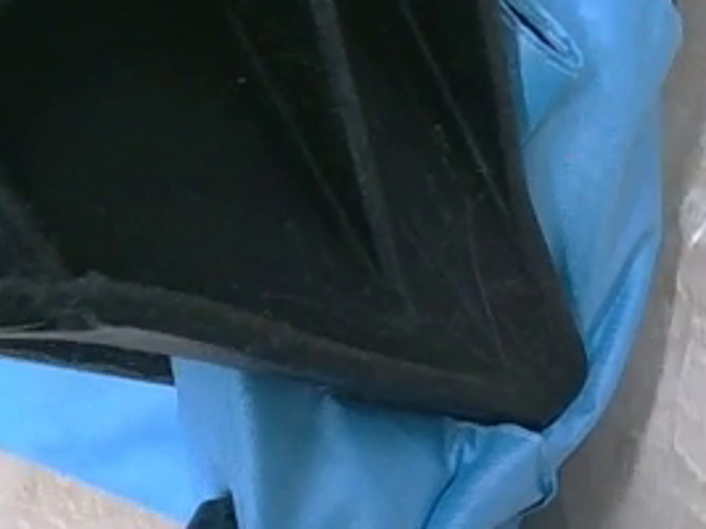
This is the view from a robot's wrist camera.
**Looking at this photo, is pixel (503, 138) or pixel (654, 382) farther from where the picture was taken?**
pixel (654, 382)

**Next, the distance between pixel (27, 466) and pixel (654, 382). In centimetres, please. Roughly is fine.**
11 cm

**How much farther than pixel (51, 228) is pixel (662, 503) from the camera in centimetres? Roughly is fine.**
7 cm

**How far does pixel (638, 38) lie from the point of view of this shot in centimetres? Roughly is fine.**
14 cm

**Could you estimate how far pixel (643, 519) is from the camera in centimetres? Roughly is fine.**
16 cm

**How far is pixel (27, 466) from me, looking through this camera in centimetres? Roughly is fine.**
21 cm

